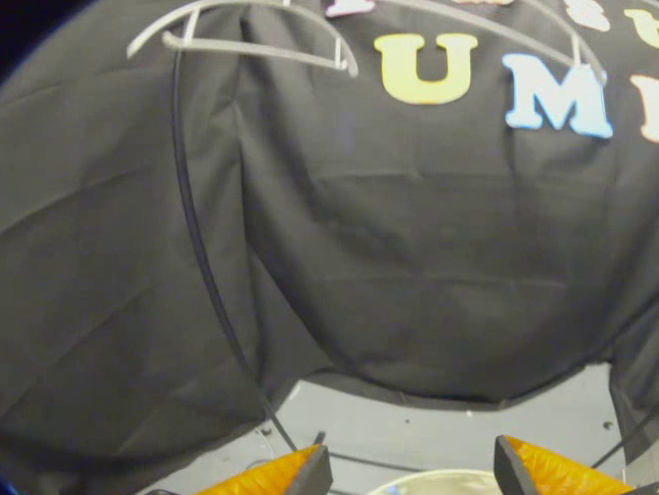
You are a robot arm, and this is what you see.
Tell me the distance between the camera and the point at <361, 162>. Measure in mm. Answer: 954 mm.
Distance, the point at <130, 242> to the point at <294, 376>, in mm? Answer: Approximately 757 mm.
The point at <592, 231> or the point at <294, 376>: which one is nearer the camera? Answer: The point at <592, 231>, it seems.
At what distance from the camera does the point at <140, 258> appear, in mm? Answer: About 794 mm from the camera.
